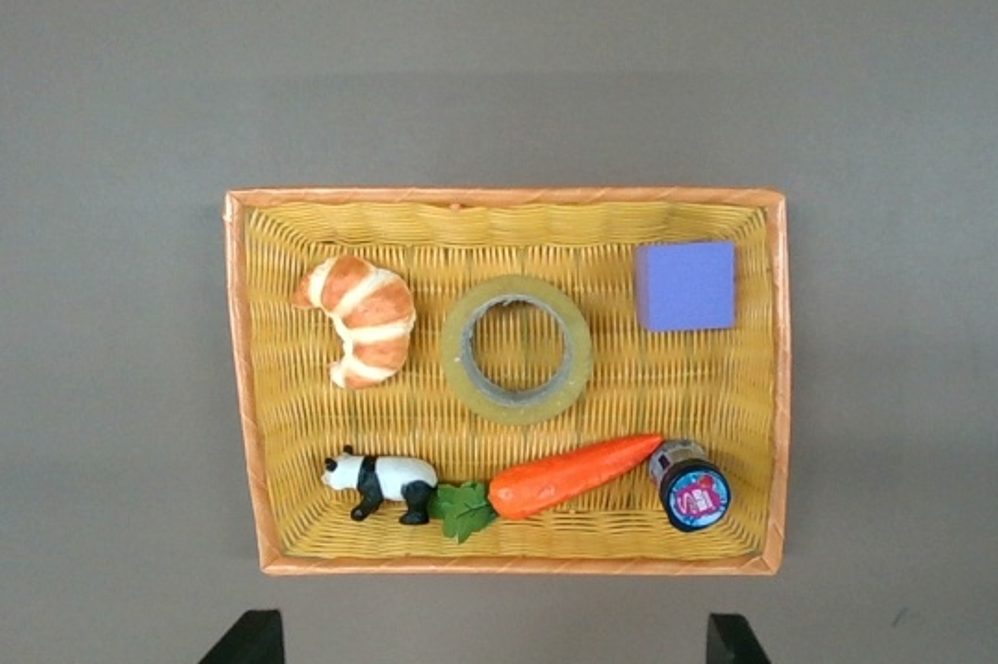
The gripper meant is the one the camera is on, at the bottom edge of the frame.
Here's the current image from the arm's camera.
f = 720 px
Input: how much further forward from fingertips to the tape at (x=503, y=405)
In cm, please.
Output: 38.2 centimetres.
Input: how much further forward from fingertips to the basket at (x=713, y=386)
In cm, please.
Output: 41.9 centimetres.
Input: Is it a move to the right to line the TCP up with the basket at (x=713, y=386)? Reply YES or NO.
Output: YES.
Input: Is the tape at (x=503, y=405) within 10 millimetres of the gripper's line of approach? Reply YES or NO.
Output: NO.
